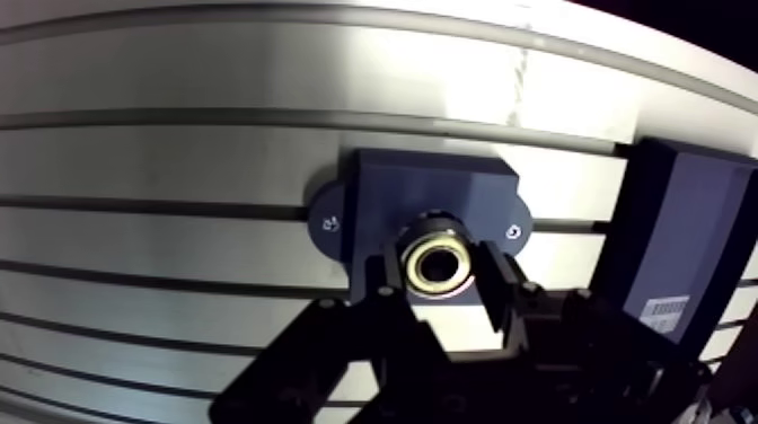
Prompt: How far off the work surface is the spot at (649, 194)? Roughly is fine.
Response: 20 mm

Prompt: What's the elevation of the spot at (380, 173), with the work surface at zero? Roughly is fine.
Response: 24 mm

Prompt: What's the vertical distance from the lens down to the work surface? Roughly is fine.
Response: 200 mm

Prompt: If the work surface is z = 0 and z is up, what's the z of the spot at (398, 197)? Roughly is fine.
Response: 25 mm

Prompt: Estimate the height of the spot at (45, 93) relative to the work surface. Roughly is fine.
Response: 0 mm

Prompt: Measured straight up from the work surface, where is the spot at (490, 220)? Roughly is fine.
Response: 25 mm

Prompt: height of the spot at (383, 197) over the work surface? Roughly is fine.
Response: 25 mm

